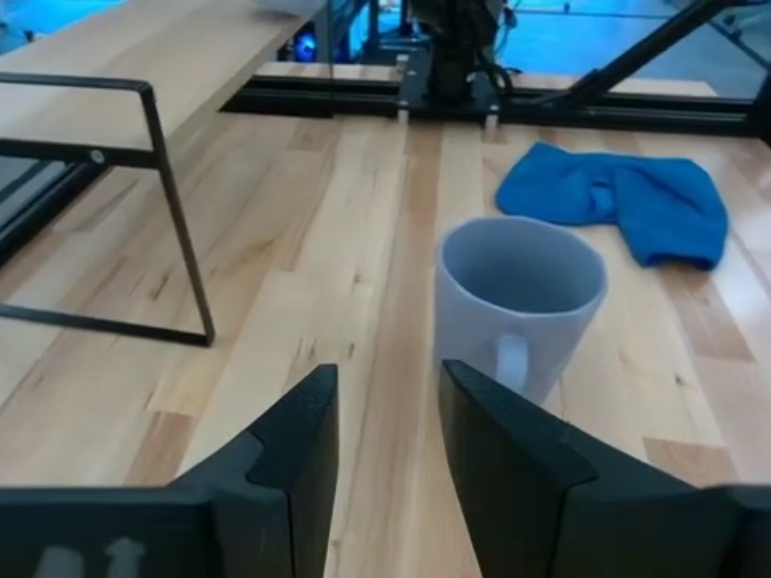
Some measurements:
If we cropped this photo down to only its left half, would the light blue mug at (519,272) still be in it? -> no
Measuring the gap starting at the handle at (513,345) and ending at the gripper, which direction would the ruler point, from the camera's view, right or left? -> left
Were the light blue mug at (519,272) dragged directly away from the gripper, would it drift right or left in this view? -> right
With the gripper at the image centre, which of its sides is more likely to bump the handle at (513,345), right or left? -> right
